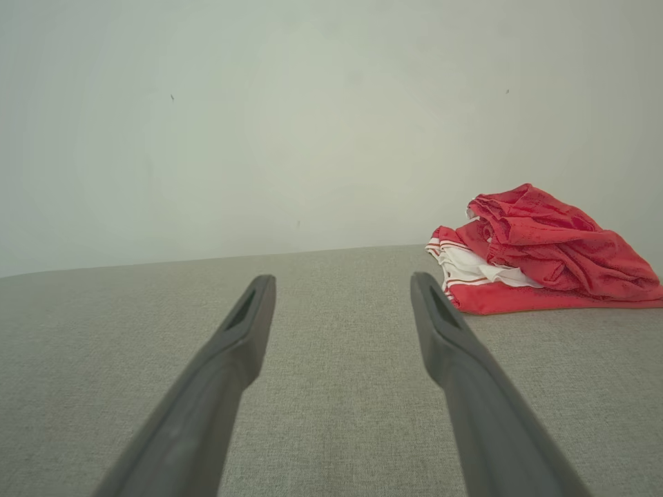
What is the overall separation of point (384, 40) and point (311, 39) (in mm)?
118

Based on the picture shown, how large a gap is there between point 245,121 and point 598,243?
56.4 cm

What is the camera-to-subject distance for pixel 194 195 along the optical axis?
2.250 ft

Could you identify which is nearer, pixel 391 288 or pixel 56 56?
pixel 391 288

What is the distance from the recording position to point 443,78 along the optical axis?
1.865 feet

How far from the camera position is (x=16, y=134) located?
0.68 m

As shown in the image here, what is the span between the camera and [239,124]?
0.63 metres

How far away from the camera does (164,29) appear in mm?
591

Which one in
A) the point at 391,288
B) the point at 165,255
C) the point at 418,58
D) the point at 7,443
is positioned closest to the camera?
the point at 7,443

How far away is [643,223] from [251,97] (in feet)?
2.53

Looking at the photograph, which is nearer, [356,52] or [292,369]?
[292,369]

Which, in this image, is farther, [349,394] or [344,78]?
[344,78]

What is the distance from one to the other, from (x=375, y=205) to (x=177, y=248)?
42.2cm

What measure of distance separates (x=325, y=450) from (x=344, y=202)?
0.50m

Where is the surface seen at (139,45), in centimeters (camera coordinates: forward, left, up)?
(60.3, 32.2, 34.2)

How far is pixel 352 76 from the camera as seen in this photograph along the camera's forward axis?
1.912 feet

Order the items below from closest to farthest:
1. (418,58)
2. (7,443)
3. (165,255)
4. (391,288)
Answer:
(7,443) → (391,288) → (418,58) → (165,255)

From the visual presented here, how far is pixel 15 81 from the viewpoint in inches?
25.48

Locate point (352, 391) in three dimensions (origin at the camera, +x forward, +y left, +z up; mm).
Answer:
(244, -16, -106)

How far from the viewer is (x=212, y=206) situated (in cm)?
69.1

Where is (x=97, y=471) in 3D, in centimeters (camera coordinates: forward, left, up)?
(21.2, 15.2, -14.5)

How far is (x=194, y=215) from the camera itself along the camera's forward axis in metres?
0.70

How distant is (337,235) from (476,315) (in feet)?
1.34
